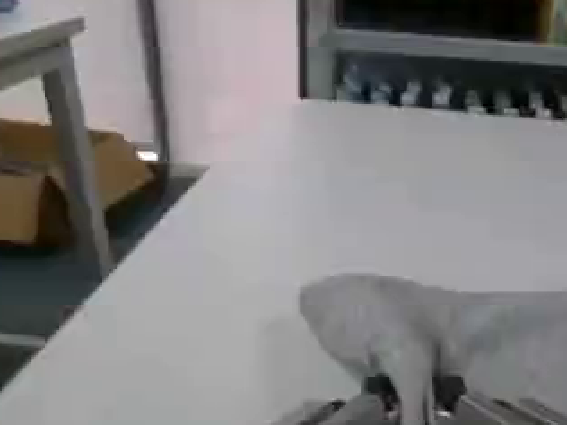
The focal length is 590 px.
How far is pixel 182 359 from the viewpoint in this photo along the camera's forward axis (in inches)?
9.88

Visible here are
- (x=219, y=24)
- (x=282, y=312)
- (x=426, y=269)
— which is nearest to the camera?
(x=282, y=312)

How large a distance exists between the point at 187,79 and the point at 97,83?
0.33 m

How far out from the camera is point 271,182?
412mm

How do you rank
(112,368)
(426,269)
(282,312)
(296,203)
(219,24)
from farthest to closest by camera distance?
(219,24) > (296,203) > (426,269) > (282,312) > (112,368)

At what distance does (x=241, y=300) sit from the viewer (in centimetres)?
28.7

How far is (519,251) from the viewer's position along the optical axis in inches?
12.62

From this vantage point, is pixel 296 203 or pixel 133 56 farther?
pixel 133 56

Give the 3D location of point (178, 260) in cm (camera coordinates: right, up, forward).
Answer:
(-5.3, -2.6, 32.2)

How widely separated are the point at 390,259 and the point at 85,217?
958mm

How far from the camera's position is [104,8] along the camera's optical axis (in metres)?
2.07

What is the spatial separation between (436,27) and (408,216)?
989 millimetres

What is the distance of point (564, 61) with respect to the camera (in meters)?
1.16

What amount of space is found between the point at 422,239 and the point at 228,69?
180.1 centimetres

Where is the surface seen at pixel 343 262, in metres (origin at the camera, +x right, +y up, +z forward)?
(0.033, -0.027, 0.316)

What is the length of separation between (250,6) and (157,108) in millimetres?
487

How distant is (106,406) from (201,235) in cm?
13.2

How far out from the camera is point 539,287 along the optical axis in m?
0.29

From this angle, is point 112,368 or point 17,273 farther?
point 17,273

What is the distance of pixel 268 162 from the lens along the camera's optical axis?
441mm

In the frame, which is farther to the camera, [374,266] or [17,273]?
[17,273]

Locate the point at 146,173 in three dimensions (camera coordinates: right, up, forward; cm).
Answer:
(-48.2, 13.9, 224.4)

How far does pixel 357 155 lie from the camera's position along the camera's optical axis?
45.3 cm
